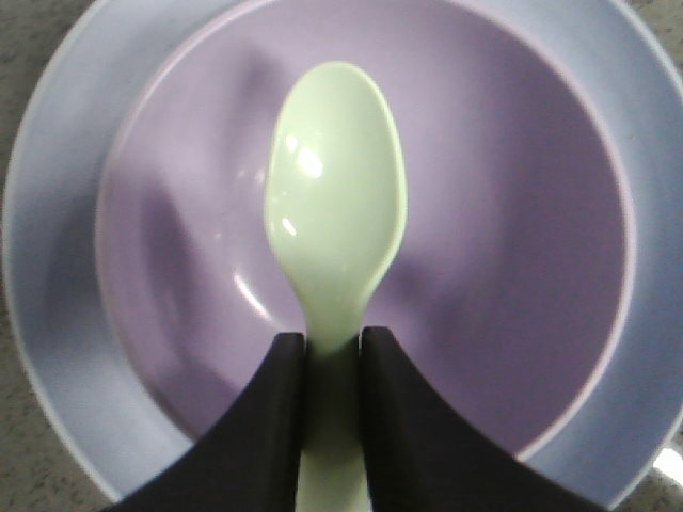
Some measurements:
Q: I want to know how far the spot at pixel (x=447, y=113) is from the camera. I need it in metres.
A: 0.172 m
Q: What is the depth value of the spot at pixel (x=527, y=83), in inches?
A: 5.9 in
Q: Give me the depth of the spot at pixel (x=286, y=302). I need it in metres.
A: 0.179 m
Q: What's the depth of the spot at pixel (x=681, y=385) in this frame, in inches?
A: 6.5 in
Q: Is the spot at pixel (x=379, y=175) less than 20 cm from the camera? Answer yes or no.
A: yes
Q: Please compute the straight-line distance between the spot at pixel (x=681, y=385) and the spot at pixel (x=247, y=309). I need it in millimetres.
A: 140 mm
